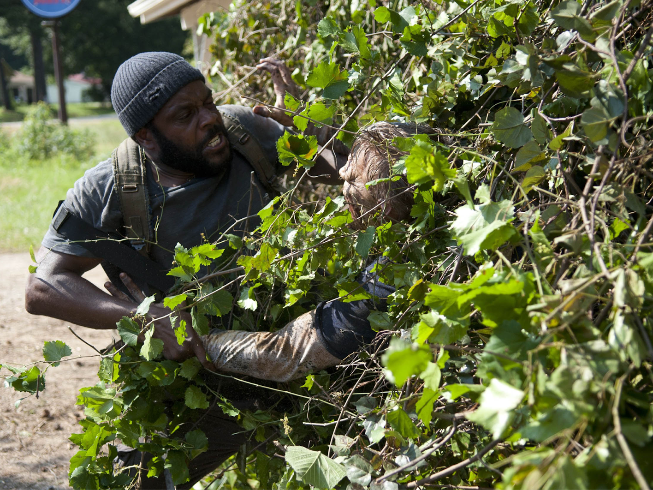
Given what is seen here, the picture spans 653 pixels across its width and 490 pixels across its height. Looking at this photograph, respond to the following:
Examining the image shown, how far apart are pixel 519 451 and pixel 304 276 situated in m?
0.94

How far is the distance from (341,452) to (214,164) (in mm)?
1482

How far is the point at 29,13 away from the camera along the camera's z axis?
128 feet

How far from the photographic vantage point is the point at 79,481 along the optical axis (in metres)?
2.12

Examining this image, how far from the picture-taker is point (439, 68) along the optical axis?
2041 millimetres

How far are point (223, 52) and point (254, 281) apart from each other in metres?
2.56

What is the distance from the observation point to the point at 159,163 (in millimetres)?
2713

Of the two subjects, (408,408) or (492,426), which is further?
(408,408)

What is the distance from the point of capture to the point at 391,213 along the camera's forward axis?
199 centimetres

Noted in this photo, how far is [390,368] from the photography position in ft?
3.31

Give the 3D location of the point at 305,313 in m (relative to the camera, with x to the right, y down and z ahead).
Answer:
(-0.08, 0.25, 2.13)

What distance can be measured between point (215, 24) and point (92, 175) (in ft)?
6.08

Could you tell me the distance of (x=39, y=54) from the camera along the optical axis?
130ft

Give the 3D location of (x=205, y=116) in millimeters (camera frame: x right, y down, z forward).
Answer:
(-547, -580, 2623)

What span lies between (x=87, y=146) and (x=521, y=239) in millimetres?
16179

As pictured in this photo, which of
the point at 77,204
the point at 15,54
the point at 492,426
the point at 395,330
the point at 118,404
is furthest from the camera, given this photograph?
the point at 15,54

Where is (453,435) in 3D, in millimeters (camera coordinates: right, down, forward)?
(314, 474, 1457)

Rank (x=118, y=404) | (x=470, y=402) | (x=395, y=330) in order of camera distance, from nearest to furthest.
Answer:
1. (x=470, y=402)
2. (x=395, y=330)
3. (x=118, y=404)

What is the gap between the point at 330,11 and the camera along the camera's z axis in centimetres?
312

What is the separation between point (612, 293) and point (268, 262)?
1027mm

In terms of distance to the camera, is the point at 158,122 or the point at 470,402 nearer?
the point at 470,402

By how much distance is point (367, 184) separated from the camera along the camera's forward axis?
170 centimetres

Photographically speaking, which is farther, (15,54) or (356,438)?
(15,54)
